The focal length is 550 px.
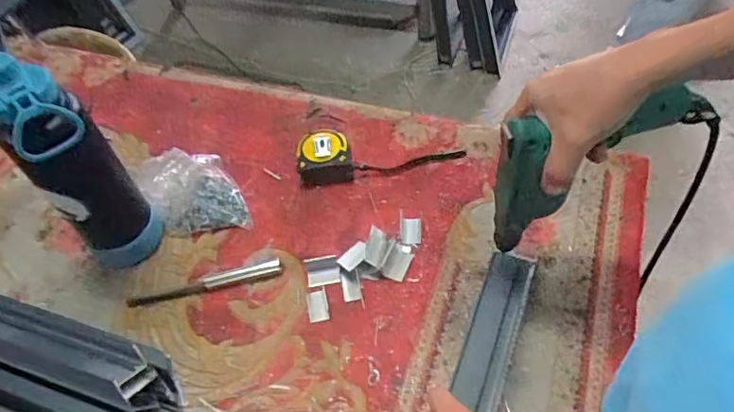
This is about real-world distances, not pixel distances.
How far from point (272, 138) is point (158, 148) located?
18.1 centimetres

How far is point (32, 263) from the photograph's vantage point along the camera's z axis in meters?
0.734

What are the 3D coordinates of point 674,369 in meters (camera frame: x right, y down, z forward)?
(0.207, 0.110, 0.369)

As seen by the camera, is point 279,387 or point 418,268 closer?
point 279,387

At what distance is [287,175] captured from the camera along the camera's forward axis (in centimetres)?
80.3

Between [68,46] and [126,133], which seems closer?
[126,133]

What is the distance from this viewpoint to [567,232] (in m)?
0.695

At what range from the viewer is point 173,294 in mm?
693

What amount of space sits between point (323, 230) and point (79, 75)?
0.577 m

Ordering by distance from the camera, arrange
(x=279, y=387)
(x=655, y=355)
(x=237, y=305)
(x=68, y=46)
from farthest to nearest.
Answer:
1. (x=68, y=46)
2. (x=237, y=305)
3. (x=279, y=387)
4. (x=655, y=355)

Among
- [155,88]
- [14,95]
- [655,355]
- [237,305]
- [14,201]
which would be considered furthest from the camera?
[155,88]

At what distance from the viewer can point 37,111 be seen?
0.512 metres

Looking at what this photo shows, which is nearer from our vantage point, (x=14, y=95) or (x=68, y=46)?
(x=14, y=95)

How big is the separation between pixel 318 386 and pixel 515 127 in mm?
351

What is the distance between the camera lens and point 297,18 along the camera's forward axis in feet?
6.838

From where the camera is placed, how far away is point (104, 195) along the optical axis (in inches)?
24.94

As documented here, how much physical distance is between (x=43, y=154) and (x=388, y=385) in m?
0.424

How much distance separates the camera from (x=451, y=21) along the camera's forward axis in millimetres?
1935

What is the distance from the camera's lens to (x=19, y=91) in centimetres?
52.2

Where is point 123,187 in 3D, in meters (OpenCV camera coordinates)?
(-0.287, -0.022, 0.647)

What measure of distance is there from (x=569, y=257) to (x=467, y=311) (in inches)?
5.75

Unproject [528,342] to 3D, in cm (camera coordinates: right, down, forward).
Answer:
(17.6, 14.9, 59.9)

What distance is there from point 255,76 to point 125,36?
0.566 m
